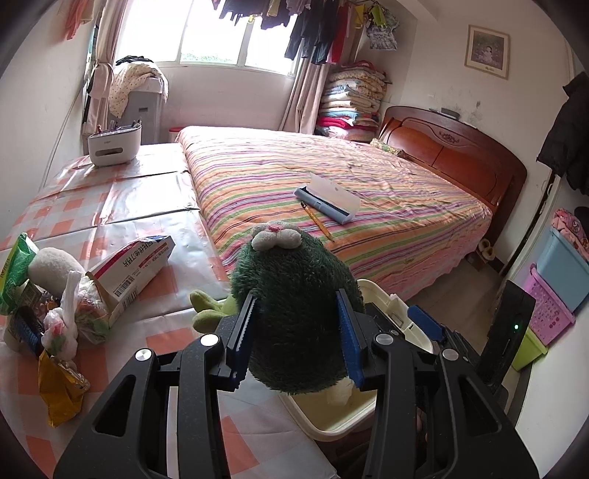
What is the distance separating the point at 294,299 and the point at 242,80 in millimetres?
2897

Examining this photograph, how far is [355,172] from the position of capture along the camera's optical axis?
0.926 m

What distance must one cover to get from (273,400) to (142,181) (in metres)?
0.604

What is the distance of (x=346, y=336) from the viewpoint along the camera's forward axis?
3.41 inches

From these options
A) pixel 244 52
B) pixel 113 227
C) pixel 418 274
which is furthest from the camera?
pixel 244 52

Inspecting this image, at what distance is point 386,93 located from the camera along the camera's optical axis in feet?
7.272

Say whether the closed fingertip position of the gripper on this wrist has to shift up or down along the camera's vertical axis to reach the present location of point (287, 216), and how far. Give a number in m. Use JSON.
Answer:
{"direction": "up", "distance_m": 0.088}

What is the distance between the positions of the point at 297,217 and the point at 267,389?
348mm

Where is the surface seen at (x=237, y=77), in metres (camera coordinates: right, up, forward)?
(-0.684, 1.948, 2.098)

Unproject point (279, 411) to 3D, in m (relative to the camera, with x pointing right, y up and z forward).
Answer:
(-0.015, -0.160, 0.171)

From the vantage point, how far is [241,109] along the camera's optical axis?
2.376 metres

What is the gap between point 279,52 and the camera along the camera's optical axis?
7.021 ft

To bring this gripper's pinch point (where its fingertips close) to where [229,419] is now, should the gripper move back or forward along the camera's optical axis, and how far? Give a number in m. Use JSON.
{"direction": "forward", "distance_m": 0.023}

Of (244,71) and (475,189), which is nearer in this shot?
(475,189)

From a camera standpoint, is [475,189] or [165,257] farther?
[475,189]

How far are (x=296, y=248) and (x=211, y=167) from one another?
0.648m

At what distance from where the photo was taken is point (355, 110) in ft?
7.184

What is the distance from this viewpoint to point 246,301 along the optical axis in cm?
10.3

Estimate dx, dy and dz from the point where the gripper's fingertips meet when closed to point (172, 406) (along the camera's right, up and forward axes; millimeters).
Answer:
(-112, -116, 14)

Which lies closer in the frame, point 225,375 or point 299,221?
point 225,375

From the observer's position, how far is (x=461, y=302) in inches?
42.77

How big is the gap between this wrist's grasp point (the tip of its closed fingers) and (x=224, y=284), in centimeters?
19.1

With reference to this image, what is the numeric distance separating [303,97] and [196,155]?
227.2cm

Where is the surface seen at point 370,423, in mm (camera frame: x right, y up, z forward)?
(76, -186, 168)

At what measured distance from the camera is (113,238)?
305 mm

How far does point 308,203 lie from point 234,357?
0.475m

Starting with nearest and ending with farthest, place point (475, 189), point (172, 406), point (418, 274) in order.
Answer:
point (172, 406) < point (418, 274) < point (475, 189)
